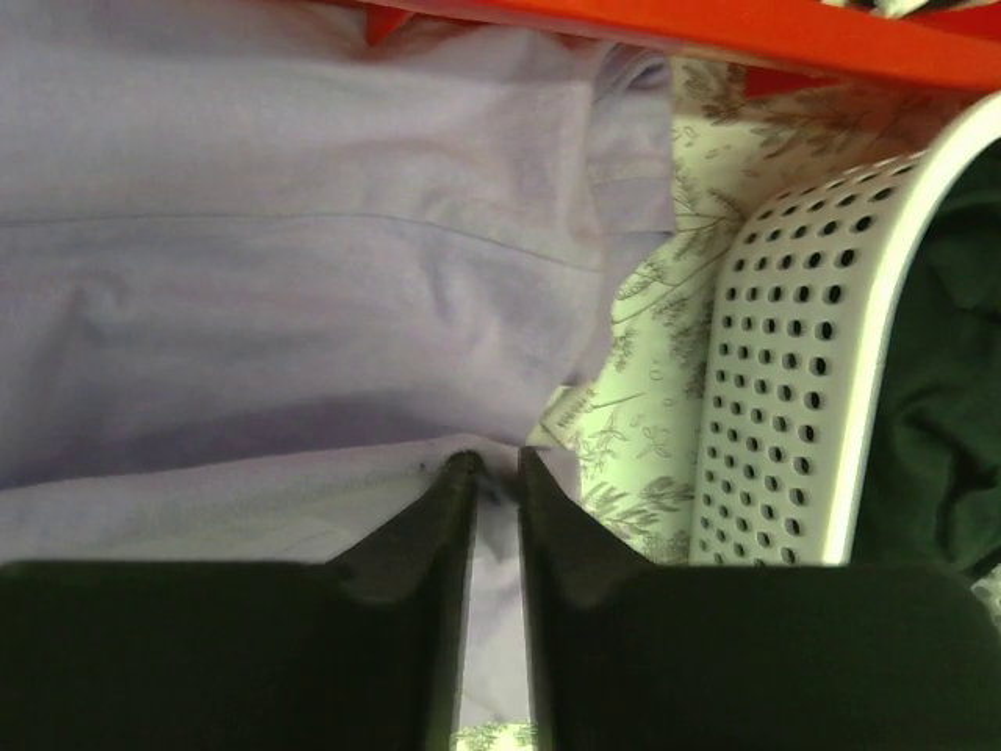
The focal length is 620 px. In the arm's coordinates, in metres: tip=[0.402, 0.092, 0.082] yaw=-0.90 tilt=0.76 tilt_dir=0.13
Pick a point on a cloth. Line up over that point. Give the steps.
Cloth: at (929, 509)
Spot straight below the gripper: (419, 404)
Error right in the image: about 0.187 m
Error up in the image: about -0.051 m
Image right, in the arm's axes = (cos(yaw), sin(yaw)) = (cos(-0.90), sin(-0.90)) = (0.622, -0.783)
Image up, in the arm's axes = (-sin(yaw), cos(yaw)) = (0.783, 0.622)
Move = error right * image right + error up * image up = 0.187 * (0.622, -0.783) + (-0.051) * (0.783, 0.622) = (0.076, -0.178) m
New position = tip + move = (0.402, 0.092) + (0.076, -0.178) = (0.478, -0.086) m
Length of the move = sqrt(0.076^2 + (-0.178)^2) = 0.194 m
Lined up before moving (within 0.02 m)? 0.194 >= 0.02, so no
